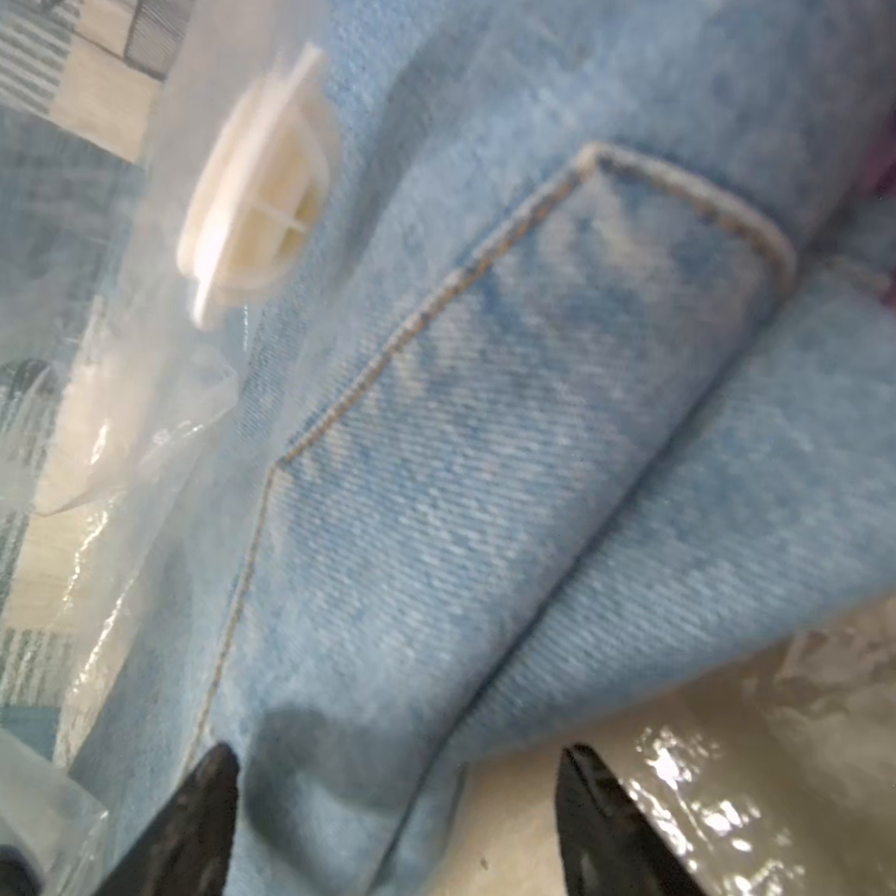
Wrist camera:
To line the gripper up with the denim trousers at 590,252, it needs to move 19 mm to the right.
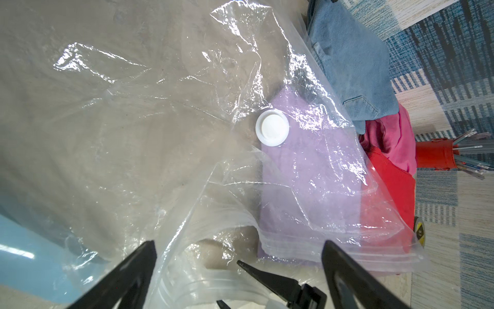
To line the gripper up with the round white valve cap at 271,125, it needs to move 49 mm to the right.
